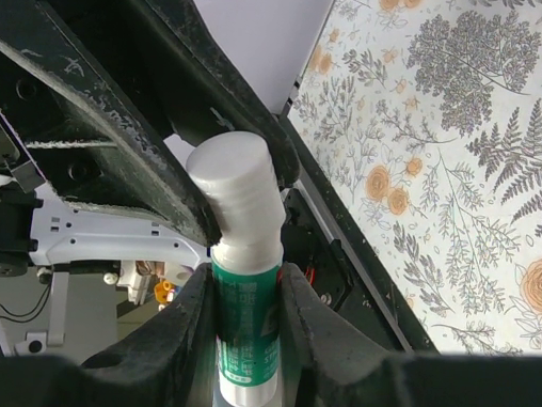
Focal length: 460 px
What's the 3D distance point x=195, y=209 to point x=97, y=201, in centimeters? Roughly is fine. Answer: Roughly 5 centimetres in a straight line.
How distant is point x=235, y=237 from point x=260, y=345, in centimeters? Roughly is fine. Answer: Estimated: 4 centimetres.
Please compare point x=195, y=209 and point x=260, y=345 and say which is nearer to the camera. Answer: Point x=195, y=209, I think.
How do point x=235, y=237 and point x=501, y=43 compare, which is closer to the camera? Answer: Closer: point x=235, y=237
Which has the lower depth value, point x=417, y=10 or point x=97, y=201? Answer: The closer one is point x=97, y=201.
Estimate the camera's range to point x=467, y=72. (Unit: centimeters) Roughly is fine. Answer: Around 42 centimetres.
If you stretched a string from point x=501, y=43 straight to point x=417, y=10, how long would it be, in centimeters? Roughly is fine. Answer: Roughly 12 centimetres.
